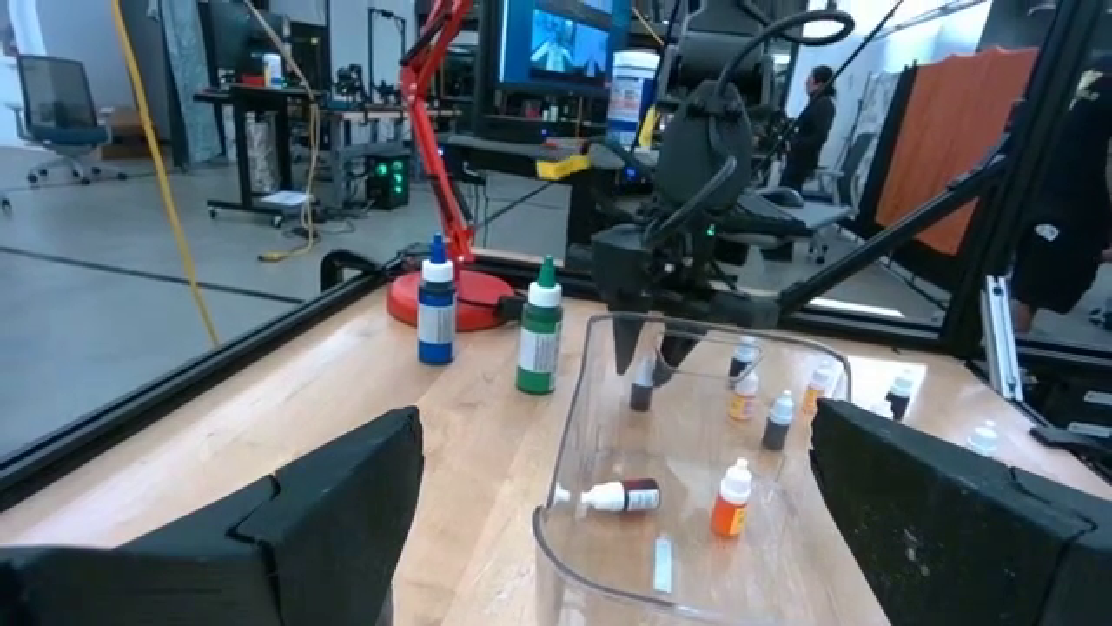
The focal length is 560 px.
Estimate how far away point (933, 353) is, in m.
0.658
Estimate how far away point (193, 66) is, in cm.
372.9
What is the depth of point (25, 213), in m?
3.194
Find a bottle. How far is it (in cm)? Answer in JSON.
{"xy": [542, 315], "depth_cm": 46.4}
